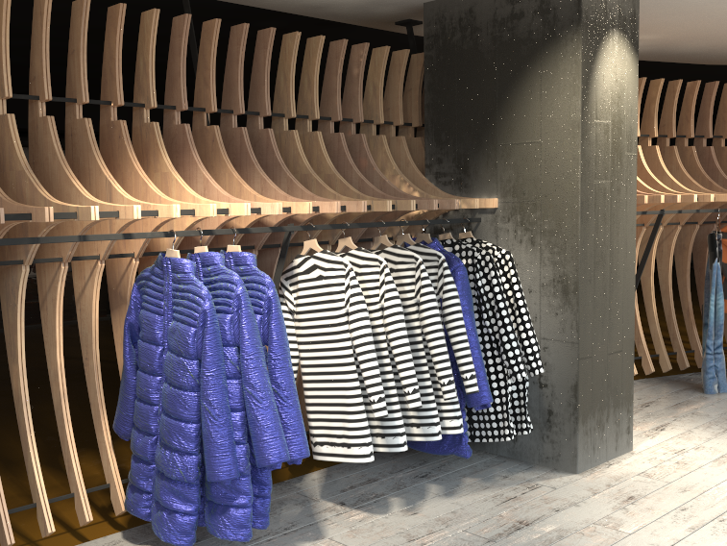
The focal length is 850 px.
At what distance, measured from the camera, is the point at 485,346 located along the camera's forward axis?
15.5 ft

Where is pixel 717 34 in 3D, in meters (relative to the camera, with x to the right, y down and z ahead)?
(2.72, -1.83, 6.63)

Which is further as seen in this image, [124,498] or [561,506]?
[561,506]

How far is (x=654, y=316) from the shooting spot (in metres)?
7.27

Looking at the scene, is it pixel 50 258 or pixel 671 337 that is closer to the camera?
pixel 50 258

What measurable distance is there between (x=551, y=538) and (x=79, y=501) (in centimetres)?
219

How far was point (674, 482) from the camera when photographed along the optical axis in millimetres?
4660

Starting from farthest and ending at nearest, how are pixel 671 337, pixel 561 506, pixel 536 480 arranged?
pixel 671 337 > pixel 536 480 > pixel 561 506

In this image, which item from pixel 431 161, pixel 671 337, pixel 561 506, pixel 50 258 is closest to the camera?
pixel 50 258

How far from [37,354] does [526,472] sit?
6.06 meters

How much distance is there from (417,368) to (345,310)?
1.97 feet

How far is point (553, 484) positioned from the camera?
4.64m

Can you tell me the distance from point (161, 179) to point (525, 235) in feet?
6.84

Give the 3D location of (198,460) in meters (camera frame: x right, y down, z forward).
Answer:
(-0.70, 0.79, 3.57)

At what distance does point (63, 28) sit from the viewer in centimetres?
647

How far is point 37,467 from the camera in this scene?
3.82 metres

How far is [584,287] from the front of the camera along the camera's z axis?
4754 millimetres

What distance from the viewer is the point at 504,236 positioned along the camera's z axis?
5049 millimetres

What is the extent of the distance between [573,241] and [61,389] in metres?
2.78

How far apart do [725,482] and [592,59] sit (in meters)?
2.41

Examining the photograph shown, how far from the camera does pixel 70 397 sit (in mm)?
6944

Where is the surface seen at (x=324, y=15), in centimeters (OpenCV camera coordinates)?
(-26, -170, 566)

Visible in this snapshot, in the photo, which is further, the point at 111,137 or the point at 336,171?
the point at 336,171
